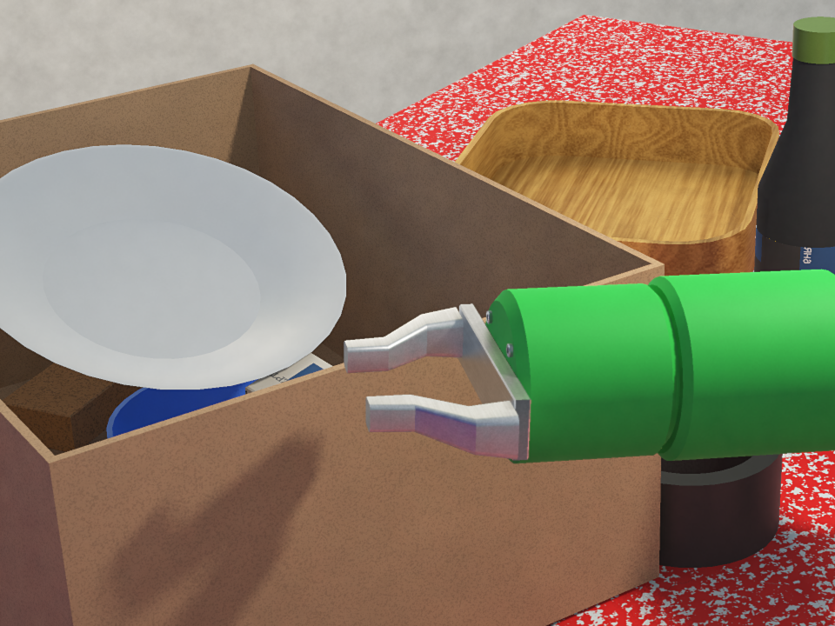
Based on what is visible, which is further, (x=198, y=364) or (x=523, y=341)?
(x=198, y=364)

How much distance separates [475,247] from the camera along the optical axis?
0.942 meters

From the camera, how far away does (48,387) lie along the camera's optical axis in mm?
1040

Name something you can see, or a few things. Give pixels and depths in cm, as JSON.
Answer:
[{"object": "box", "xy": [67, 406], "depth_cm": 101.7}]

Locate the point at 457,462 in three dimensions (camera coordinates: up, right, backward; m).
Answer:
(-0.066, 0.017, -0.784)

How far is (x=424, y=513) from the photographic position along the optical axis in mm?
784

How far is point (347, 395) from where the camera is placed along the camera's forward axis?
737mm

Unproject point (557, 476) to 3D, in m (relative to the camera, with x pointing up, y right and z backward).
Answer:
(-0.075, 0.064, -0.821)

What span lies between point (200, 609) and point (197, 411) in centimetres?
8.9

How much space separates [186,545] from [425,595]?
132 millimetres

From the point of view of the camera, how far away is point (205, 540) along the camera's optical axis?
28.46 inches

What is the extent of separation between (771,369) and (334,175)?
460 mm

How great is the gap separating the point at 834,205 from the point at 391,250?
24.9 cm

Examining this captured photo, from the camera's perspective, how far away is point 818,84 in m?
0.942

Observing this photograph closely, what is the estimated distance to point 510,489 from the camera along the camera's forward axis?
0.808 meters

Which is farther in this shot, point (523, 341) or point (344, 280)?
point (344, 280)

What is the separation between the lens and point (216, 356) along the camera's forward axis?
3.004 ft

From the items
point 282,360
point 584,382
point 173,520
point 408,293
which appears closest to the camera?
point 584,382
